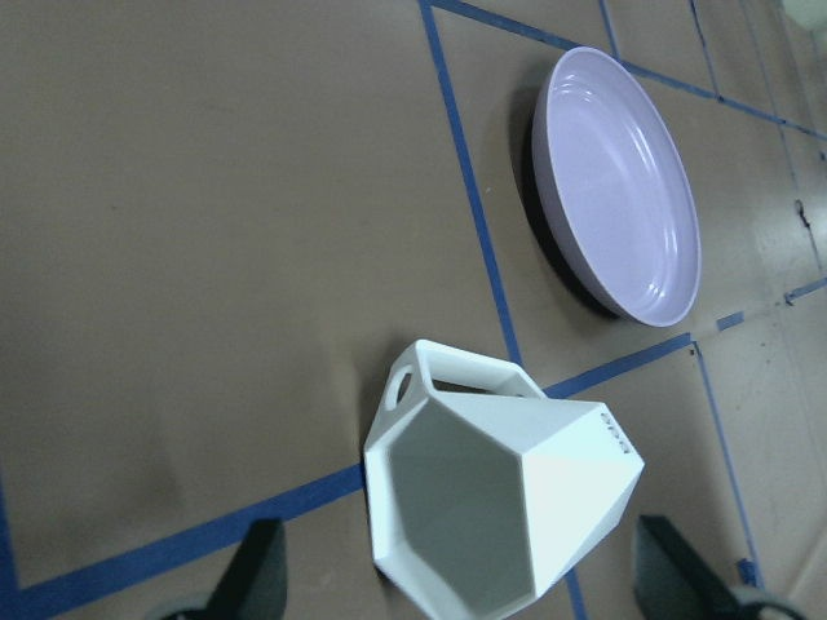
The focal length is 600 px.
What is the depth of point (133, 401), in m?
0.19
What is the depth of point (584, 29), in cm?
47.7
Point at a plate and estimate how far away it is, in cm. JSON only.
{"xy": [613, 186], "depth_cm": 44.1}
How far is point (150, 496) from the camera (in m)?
0.18
